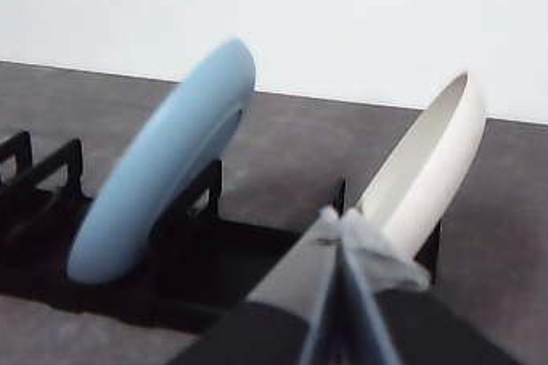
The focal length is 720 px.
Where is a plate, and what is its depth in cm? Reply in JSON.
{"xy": [190, 129], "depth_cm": 43.1}
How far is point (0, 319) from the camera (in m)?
0.502
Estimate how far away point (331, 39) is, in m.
0.848
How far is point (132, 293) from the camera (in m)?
0.495
